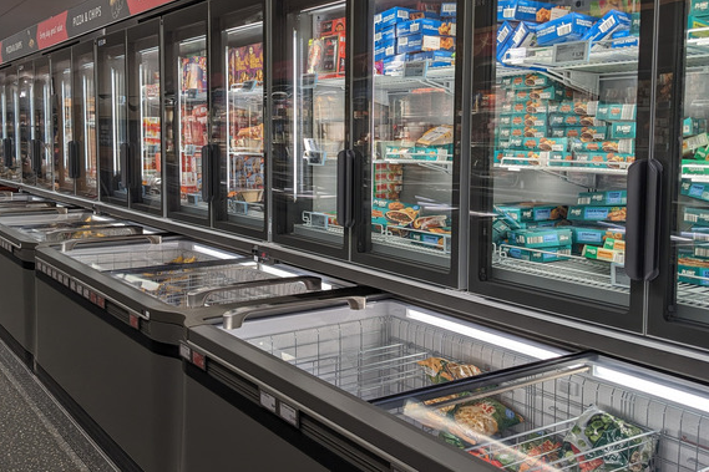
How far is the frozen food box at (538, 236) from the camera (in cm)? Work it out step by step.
Edge pixels: (512, 238), (572, 237)
True size ≈ 18.3 cm
Size in pixels = √((572 - 512)² + (238 - 237)²) = 60 px
Focal length ≈ 700 px
Depth = focal length × true size / size in pixels = 700 × 18.3 / 60 = 213.5 cm
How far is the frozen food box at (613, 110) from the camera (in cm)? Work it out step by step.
Edge pixels: (596, 111), (635, 113)
True size ≈ 10.6 cm
Size in pixels = √((635 - 596)² + (113 - 111)²) = 39 px
Depth = focal length × true size / size in pixels = 700 × 10.6 / 39 = 190.3 cm
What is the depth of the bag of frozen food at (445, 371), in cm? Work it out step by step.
Edge pixels: (423, 369), (482, 370)
True size ≈ 19.4 cm
Size in pixels = √((482 - 423)² + (370 - 369)²) = 59 px
Depth = focal length × true size / size in pixels = 700 × 19.4 / 59 = 230.2 cm
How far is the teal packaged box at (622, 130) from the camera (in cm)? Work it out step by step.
Edge pixels: (609, 130), (635, 129)
True size ≈ 7.0 cm
Size in pixels = √((635 - 609)² + (130 - 129)²) = 26 px
Depth = focal length × true size / size in pixels = 700 × 7.0 / 26 = 188.5 cm
